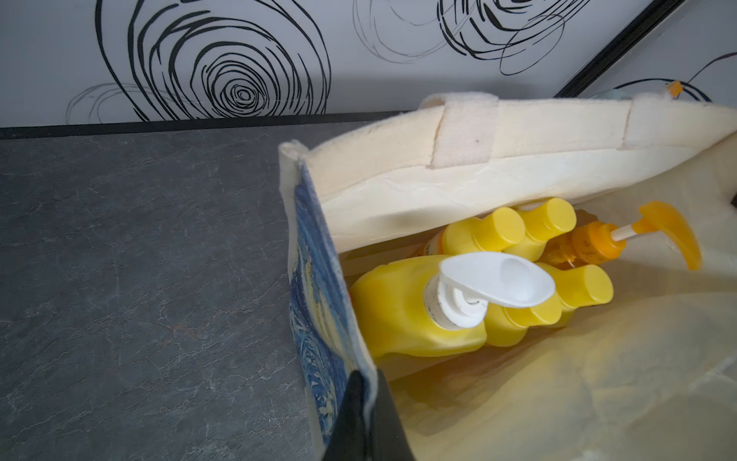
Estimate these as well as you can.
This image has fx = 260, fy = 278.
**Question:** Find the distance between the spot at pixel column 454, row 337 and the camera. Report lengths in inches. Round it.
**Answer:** 7 inches

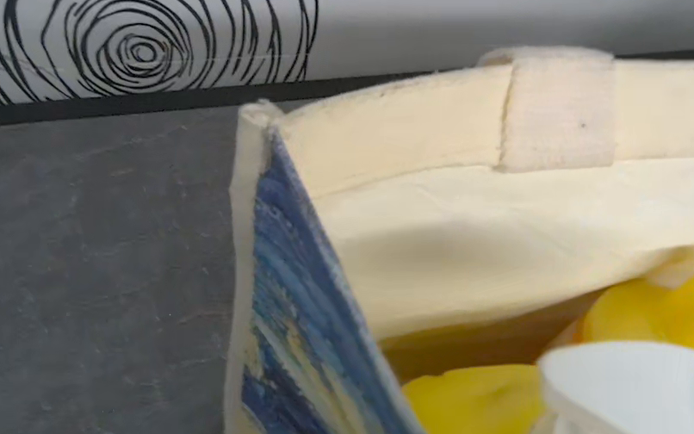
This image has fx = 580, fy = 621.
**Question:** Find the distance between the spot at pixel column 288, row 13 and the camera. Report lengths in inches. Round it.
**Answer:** 19 inches

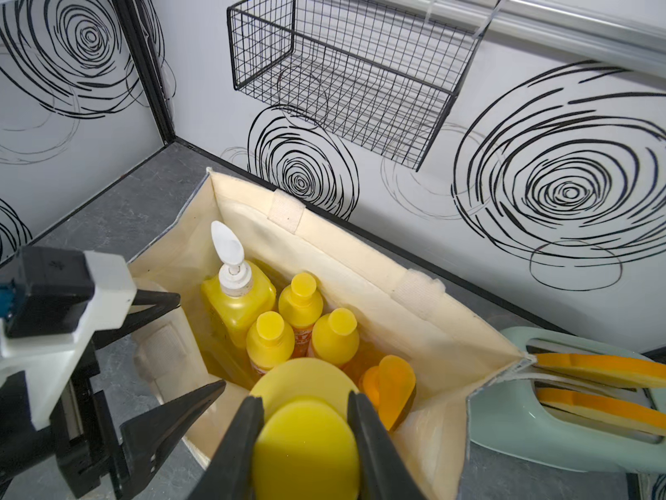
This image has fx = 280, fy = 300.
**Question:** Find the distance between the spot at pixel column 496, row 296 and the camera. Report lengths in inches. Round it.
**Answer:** 25 inches

